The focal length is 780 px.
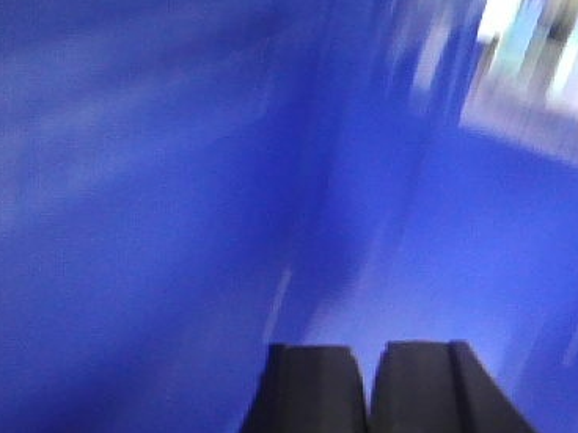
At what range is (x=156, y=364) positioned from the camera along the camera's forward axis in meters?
0.406

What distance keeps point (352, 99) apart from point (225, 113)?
0.119 meters

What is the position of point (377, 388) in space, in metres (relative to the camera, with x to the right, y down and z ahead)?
(0.011, 0.022, 0.101)

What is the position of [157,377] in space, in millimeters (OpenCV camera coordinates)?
(-66, 81, 408)

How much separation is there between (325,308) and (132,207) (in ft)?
0.626

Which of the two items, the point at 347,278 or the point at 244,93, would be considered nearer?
the point at 244,93

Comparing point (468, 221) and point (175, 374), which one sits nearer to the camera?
point (175, 374)

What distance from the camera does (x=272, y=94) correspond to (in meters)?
0.481

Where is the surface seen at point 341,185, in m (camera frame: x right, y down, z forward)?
(0.038, -0.022, 0.564)

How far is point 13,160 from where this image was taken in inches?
10.91

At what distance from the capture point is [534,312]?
1.707 ft

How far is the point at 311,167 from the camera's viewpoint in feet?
1.810

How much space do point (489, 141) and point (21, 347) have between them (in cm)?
31.1

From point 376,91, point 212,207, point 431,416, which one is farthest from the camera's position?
point 376,91

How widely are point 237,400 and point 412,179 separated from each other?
19.1 cm

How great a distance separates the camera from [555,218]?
1.634ft

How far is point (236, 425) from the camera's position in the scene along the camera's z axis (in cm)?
44.7

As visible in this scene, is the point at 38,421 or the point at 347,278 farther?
the point at 347,278

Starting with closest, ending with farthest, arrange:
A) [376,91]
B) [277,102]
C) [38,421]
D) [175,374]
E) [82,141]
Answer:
1. [82,141]
2. [38,421]
3. [175,374]
4. [277,102]
5. [376,91]

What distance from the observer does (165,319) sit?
1.355 ft

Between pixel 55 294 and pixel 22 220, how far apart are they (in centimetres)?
5.5

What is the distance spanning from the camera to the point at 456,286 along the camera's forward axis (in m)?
0.535

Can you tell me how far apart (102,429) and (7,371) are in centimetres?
7.3
